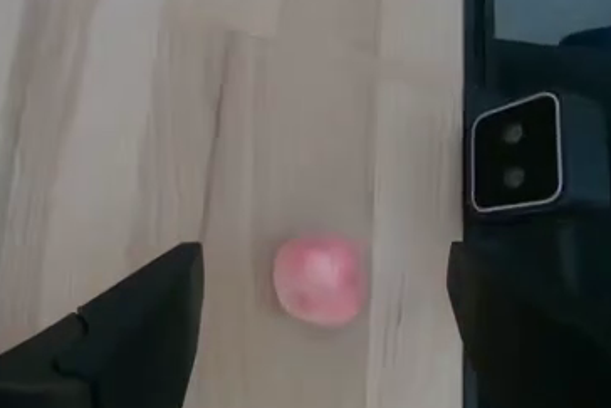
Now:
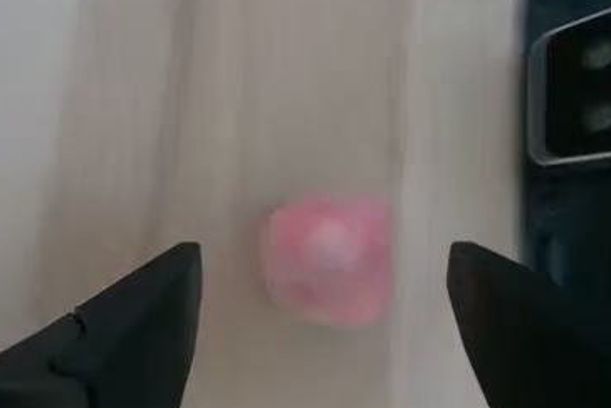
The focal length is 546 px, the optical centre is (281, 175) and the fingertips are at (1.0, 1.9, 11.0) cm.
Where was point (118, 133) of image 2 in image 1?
[176, 187]
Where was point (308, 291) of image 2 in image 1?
[306, 298]
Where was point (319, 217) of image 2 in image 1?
[313, 248]
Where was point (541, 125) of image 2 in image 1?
[473, 183]
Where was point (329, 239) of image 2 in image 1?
[320, 262]
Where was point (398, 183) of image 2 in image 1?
[372, 224]
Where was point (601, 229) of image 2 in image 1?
[519, 259]
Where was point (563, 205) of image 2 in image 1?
[496, 241]
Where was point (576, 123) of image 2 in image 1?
[500, 182]
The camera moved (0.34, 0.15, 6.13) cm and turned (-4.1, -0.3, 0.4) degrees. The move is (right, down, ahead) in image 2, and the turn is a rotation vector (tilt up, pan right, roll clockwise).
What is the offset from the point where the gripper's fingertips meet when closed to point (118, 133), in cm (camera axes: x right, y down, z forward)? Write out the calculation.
Same point in image 1: (176, 187)
Lens distortion: small
With the camera's turn undone = (176, 187) rotated by (4.1, 0.3, -0.4) degrees = (179, 149)
Shift in x = 179 - 118 = 61 px
Pixels from centre = 179 - 281 = -102 px
Depth = (focal length * move right - pixels from centre * move ahead) / shift = (546 * 0.34 - (-102) * 6.13) / 61 = (185.64 - (-625.26)) / 61 = 810.9 / 61 = 13.3 cm
Right of the camera = (x - centre x) * depth / focal length = (118 - 281) * 13.3 / 546 = -4.0 cm
Down from the camera = (y - centre y) * depth / focal length = (133 - 175) * 13.3 / 546 = -1.0 cm
From the fingertips = (right, down, depth) - fingertips = (-4.0, -1.0, 13.3) - (1.0, 1.9, 11.0) = (-5.0, -2.9, 2.3) cm
Would closing now pinch that exact spot? no
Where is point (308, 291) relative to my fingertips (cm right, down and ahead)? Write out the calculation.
Same point in image 1: (306, 298)
Lens distortion: small
With the camera's turn undone = (306, 298) rotated by (4.1, 0.3, -0.4) degrees = (309, 257)
Shift in y = 257 - 291 = -34 px
Pixels from centre = 257 - 175 = 82 px
Depth = (focal length * move down - pixels from centre * move ahead) / shift = (546 * 0.15 - 82 * 6.13) / (-34) = (81.9 - 502.66) / (-34) = -420.76 / (-34) = 12.4 cm
Right of the camera = (x - centre x) * depth / focal length = (308 - 281) * 12.4 / 546 = 0.6 cm
Down from the camera = (y - centre y) * depth / focal length = (291 - 175) * 12.4 / 546 = 2.6 cm
From the fingertips = (right, down, depth) - fingertips = (0.6, 2.6, 12.4) - (1.0, 1.9, 11.0) = (-0.4, 0.7, 1.4) cm
Would closing now pinch that exact spot? maybe
